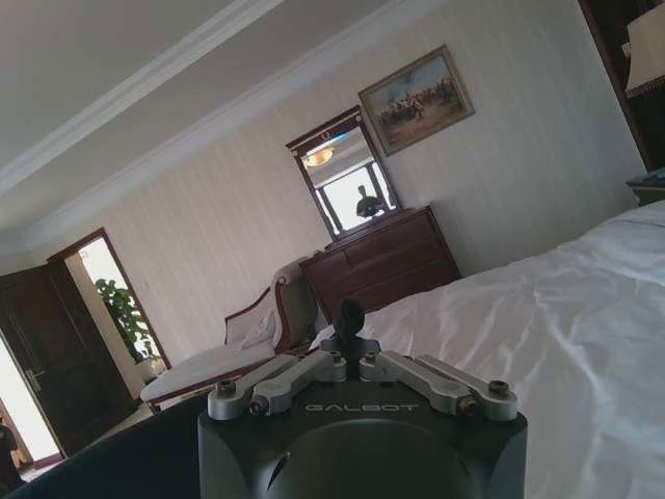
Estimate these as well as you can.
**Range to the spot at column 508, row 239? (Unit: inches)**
~134.5 in

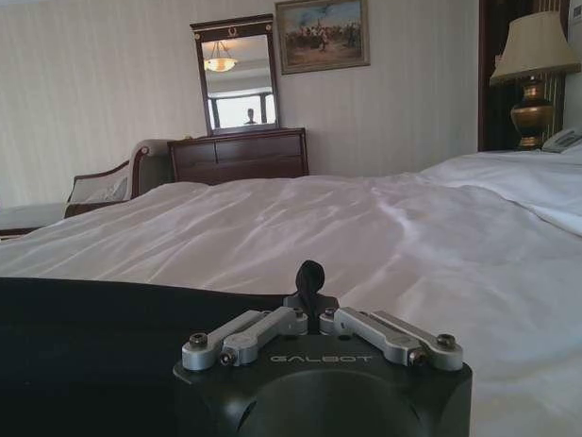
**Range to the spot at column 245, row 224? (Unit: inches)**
~30.1 in

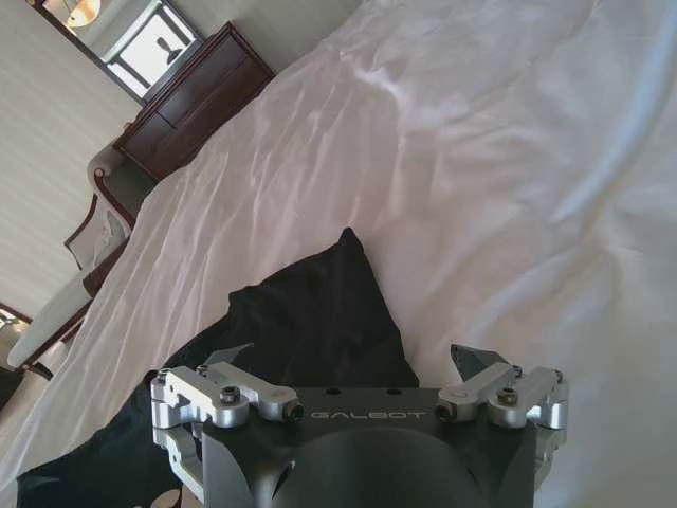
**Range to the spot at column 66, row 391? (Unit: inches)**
~27.2 in

